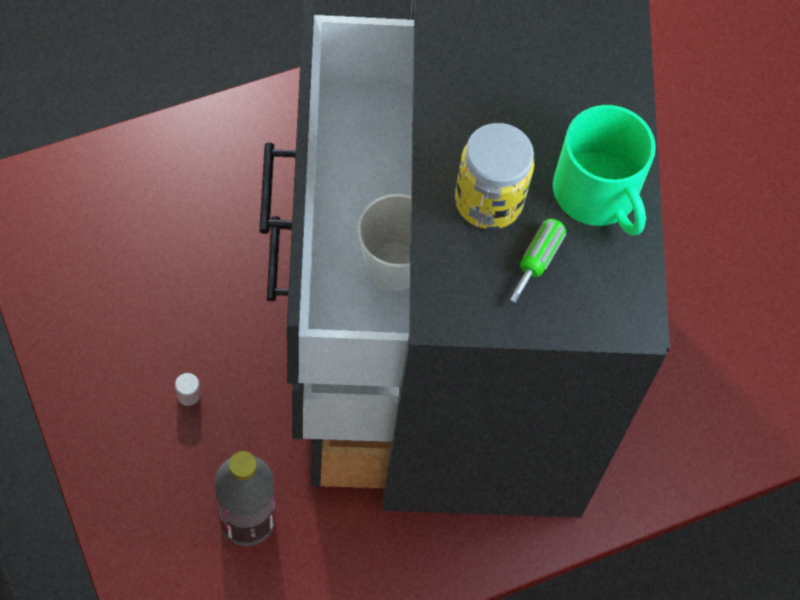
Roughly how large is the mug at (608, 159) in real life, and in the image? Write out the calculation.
Real size ≈ 11.7 cm
Edges: (593, 224), (621, 108)
Apparent size = √((621 − 593)² + (224 − 108)²) = 119 px
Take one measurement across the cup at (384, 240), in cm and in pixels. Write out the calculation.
Real size ≈ 10.0 cm
Edges: (384, 196), (384, 288)
Apparent size = 288 − 196 = 92 px
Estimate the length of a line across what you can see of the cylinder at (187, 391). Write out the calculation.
Real size ≈ 3.8 cm
Edges: (185, 374), (190, 404)
Apparent size = √((190 − 185)² + (404 − 374)²) = 30 px
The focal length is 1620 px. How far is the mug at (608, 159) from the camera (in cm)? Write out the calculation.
Distance = focal length × real size ÷ apparent size = 1620 × 11.7 ÷ 119 = 159.3 cm
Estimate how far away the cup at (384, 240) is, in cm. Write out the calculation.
Distance = focal length × real size ÷ apparent size = 1620 × 10.0 ÷ 92 = 176.1 cm
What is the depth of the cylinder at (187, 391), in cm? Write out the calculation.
Distance = focal length × real size ÷ apparent size = 1620 × 3.8 ÷ 30 = 205.2 cm
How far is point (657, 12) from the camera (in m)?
2.361
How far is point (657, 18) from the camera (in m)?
2.357
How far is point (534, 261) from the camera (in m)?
1.569
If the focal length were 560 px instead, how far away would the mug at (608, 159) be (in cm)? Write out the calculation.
Distance = focal length × real size ÷ apparent size = 560 × 11.7 ÷ 119 = 55.1 cm
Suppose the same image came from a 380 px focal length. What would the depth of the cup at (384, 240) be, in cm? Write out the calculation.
Distance = focal length × real size ÷ apparent size = 380 × 10.0 ÷ 92 = 41.3 cm
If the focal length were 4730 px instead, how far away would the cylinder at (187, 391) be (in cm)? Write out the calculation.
Distance = focal length × real size ÷ apparent size = 4730 × 3.8 ÷ 30 = 599.1 cm
